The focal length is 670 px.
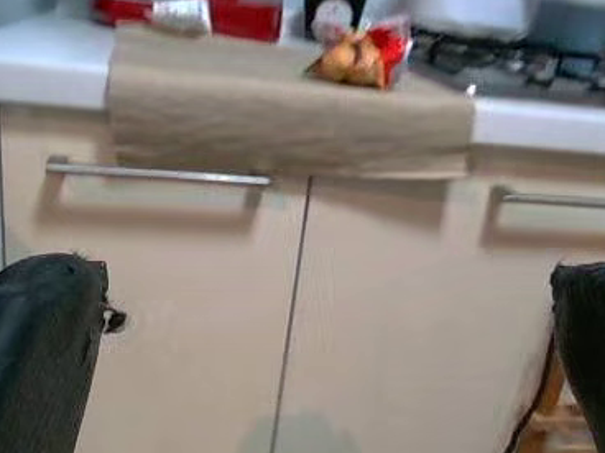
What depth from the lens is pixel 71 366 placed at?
0.283 ft

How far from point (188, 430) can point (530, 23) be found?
70.8 centimetres

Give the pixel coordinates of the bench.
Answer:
[38,66]

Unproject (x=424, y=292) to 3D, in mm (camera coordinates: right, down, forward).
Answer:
(127, 69, 703)

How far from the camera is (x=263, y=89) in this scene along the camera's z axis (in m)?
0.58

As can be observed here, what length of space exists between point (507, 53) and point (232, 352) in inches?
20.23

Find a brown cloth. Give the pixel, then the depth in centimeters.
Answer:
[283,107], 58.1 centimeters

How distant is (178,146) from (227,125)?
4.8 cm

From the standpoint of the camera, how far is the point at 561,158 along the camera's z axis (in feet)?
2.18

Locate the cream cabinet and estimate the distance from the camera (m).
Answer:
[250,370], 0.702 m

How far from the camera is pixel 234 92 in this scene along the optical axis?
0.57 m

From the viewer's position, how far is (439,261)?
69.2 centimetres

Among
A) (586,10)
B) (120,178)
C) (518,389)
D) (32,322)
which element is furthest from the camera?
(586,10)

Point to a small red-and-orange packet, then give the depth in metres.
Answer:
(355,56), 0.600 metres

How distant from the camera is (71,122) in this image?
56.8 cm

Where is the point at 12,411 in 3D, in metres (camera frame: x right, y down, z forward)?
(-0.029, 0.019, 0.066)

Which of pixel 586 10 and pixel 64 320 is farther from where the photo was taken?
pixel 586 10

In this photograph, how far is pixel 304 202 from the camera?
641 millimetres

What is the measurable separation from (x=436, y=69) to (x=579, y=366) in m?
0.71

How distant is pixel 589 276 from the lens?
94 millimetres

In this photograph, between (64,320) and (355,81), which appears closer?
(64,320)
